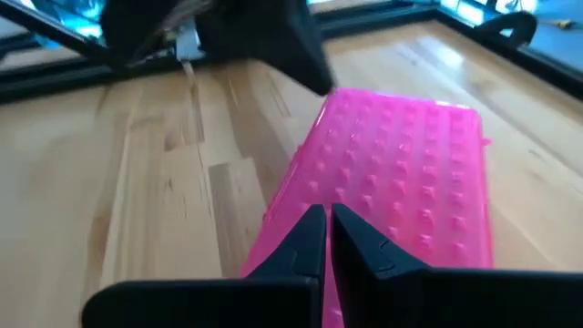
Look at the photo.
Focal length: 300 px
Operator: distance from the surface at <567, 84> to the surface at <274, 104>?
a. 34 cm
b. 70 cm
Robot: a. 34 cm
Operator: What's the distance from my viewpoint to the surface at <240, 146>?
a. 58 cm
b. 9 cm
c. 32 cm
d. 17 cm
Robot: c. 32 cm
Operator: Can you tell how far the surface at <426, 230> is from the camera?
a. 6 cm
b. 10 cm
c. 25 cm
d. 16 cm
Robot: d. 16 cm
